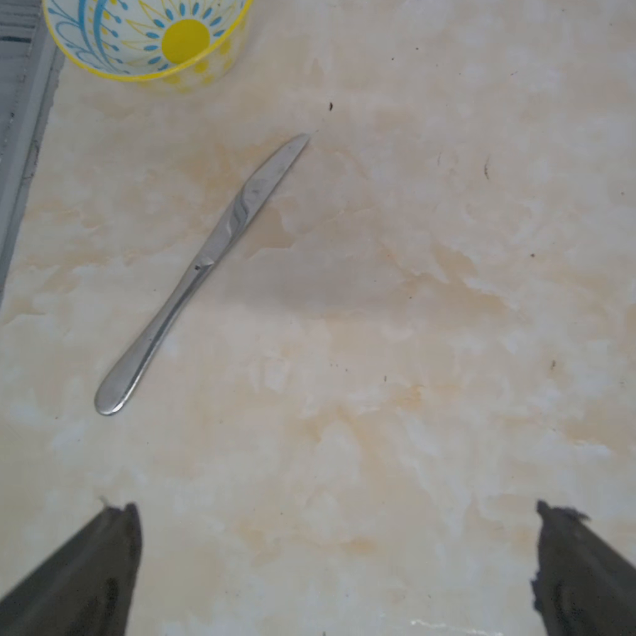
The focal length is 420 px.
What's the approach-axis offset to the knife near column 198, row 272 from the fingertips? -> 15.1 centimeters
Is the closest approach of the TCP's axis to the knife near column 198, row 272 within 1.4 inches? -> no
